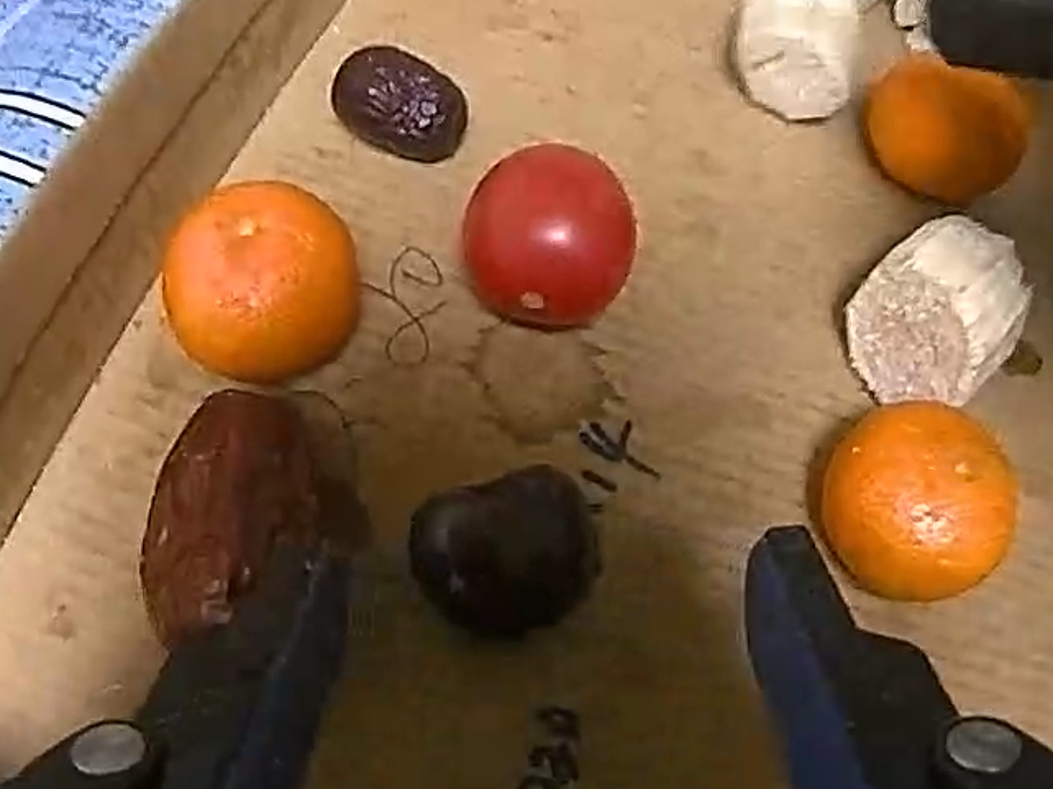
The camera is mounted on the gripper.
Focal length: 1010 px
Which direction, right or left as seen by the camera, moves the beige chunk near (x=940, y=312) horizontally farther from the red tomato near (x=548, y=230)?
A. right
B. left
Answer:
A
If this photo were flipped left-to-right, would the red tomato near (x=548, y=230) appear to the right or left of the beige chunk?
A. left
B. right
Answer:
B
